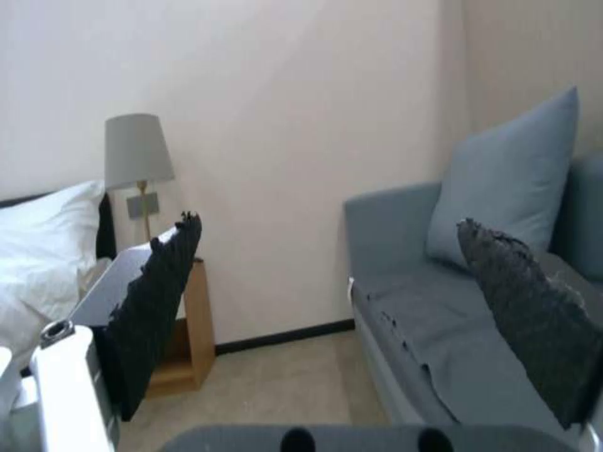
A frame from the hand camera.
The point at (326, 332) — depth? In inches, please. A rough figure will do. around 71 inches
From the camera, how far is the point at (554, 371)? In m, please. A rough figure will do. around 0.08 metres
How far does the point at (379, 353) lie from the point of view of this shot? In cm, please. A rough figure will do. around 94 centimetres
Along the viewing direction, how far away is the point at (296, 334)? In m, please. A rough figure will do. around 1.80 metres
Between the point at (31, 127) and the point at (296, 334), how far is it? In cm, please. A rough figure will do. around 177 centimetres
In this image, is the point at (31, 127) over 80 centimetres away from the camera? yes
